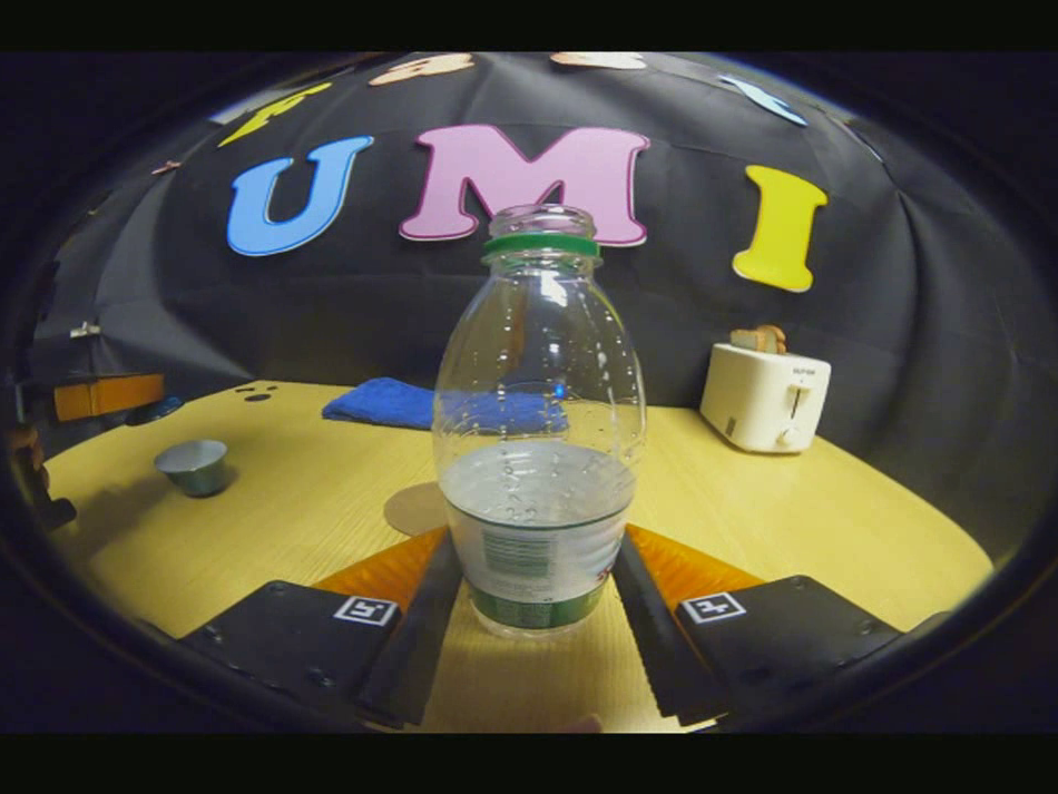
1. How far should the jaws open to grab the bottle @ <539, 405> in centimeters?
roughly 6.1 cm
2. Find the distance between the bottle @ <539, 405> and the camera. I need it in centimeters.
roughly 9.2 cm
